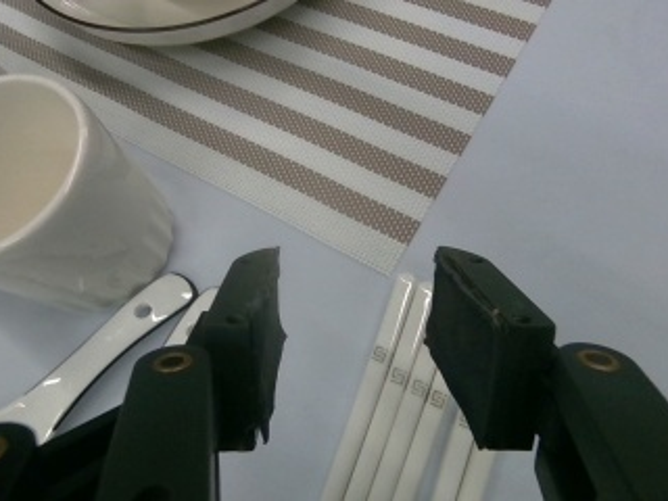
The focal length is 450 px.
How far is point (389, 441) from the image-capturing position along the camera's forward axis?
14.8 centimetres

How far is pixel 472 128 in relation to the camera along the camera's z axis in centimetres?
19.5

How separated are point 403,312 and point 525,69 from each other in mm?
125

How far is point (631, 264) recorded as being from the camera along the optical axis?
0.169m

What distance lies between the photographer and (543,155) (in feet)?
0.617

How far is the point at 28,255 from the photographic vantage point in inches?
4.71

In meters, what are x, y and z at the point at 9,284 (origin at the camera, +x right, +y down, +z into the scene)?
(-0.099, 0.011, 0.132)

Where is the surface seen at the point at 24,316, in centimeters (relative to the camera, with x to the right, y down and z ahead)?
(-12.7, 2.7, 17.9)

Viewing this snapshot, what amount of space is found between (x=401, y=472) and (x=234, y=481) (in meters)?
0.056

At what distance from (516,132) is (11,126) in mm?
190

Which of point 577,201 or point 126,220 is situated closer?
point 126,220

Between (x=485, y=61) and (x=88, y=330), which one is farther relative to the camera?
(x=485, y=61)

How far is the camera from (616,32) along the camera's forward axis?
207 millimetres

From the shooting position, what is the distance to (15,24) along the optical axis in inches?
9.43

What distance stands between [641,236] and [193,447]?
7.10 inches

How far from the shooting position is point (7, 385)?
0.169m

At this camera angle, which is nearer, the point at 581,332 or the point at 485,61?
the point at 581,332

